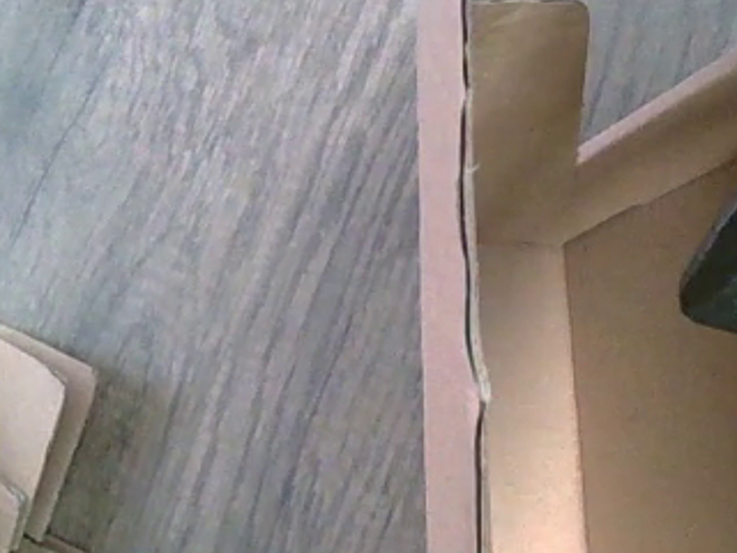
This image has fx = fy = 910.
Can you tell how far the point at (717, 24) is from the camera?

Somewhere near 26.8cm.

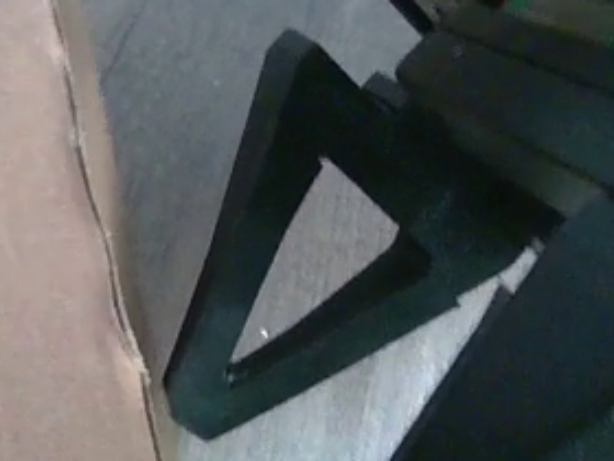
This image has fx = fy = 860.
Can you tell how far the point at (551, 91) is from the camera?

Somewhere near 10.2cm.

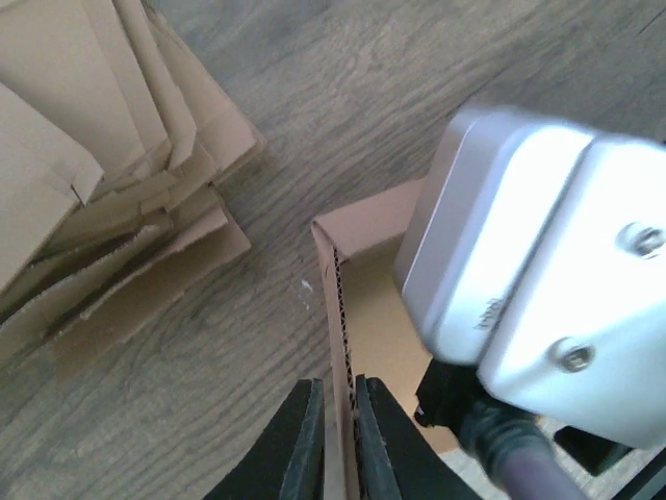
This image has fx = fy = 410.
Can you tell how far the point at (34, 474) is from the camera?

Somewhere near 31.1cm.

